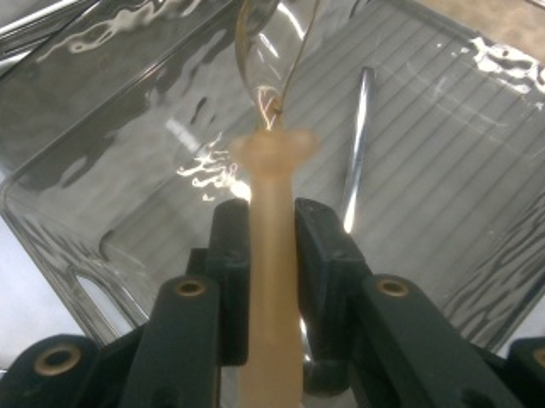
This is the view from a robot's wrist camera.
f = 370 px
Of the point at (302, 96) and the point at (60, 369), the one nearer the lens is the point at (60, 369).
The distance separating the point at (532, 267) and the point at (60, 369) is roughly 13.6 cm.
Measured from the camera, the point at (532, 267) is 12.6 cm away.
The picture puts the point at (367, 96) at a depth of 22.5 cm.
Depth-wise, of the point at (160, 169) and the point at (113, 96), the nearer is the point at (113, 96).
